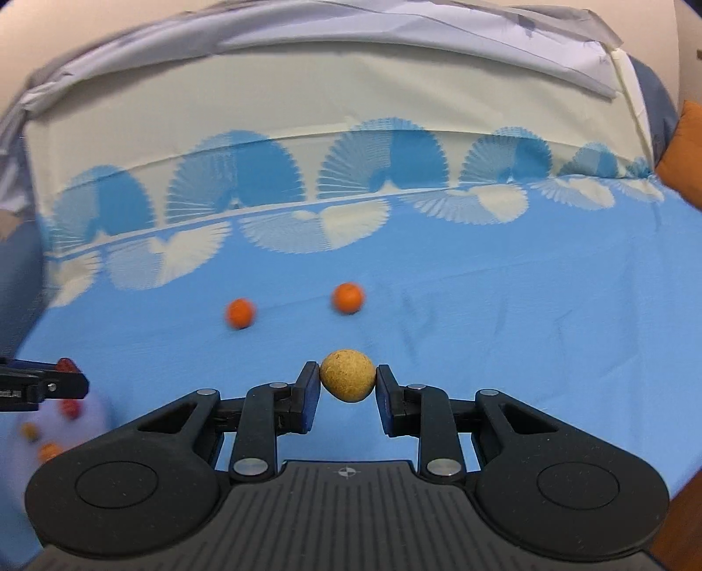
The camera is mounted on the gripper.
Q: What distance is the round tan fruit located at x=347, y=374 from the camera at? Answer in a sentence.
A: In this image, the depth of the round tan fruit located at x=347, y=374 is roughly 0.130 m.
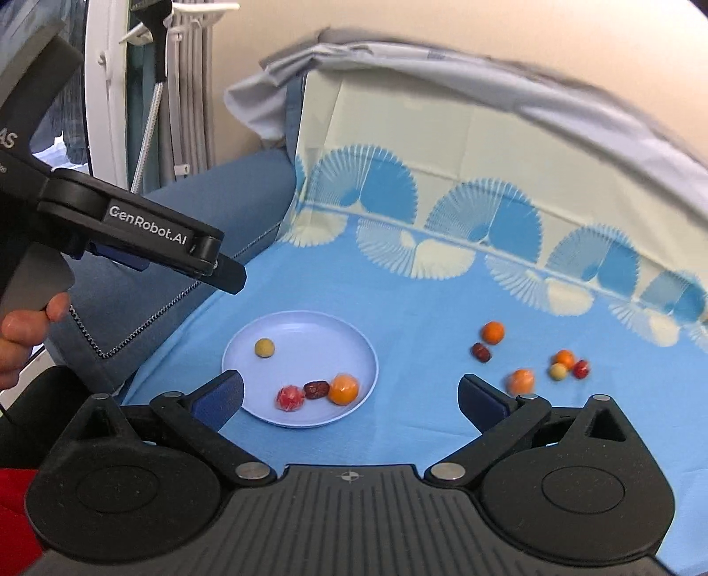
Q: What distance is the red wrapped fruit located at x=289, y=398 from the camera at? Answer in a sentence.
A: In this image, the depth of the red wrapped fruit located at x=289, y=398 is roughly 0.359 m.
